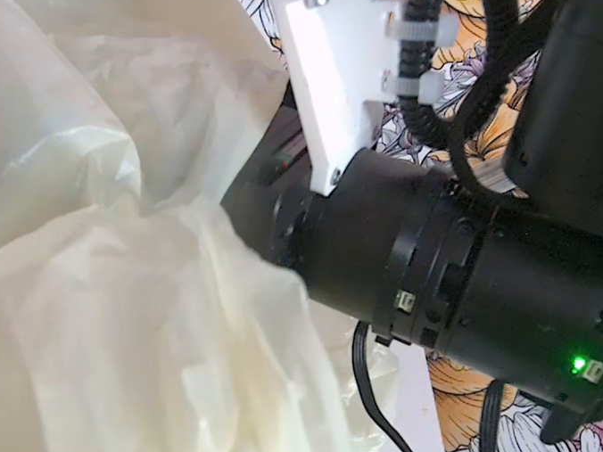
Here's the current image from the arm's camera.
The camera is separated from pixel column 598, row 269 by 18.5 cm.
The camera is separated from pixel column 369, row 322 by 20.3 cm.
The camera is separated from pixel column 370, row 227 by 19.5 cm.
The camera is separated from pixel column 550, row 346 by 18.6 cm.
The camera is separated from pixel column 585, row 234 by 19.0 cm.
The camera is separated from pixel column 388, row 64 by 20.1 cm.
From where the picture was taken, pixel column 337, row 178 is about 19.7 cm away.
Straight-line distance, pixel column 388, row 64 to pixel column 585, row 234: 7.7 cm.
